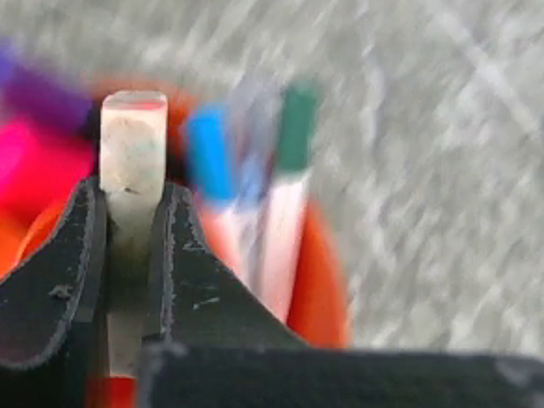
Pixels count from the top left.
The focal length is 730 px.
Is point (200,19) nearer the camera than point (313,237) is? Answer yes or no.
no
If I'm looking through this camera, how far away is point (425,233)? I need it in centimetres.
36.1
How far does the camera sit from point (261,75)? I need it in centimetres.
36.2
Less than 30 cm from the camera: is that where point (418,95) is? Answer yes or no.
no
please estimate depth for point (418,302)
I need it in centimetres.
35.0
